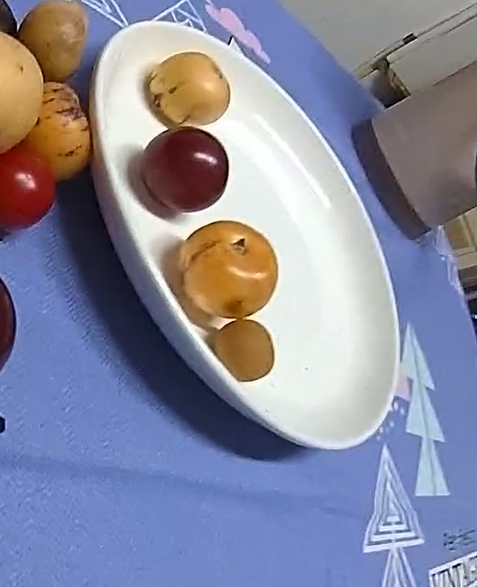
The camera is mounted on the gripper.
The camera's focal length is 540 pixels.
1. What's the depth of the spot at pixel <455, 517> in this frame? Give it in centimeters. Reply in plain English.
The camera is 46 centimeters from the spot at pixel <455, 517>.
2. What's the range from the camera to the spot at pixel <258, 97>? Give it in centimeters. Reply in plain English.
That's 37 centimeters.
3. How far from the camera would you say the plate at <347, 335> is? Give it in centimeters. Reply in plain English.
About 35 centimeters from the camera.
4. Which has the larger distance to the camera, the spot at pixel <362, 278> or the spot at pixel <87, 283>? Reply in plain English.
Probably the spot at pixel <362, 278>.
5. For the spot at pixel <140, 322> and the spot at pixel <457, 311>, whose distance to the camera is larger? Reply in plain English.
The spot at pixel <457, 311> is deeper.
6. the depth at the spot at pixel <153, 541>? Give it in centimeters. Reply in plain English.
Roughly 19 centimeters.
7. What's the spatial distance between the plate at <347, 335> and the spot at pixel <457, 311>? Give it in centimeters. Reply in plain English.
Approximately 39 centimeters.
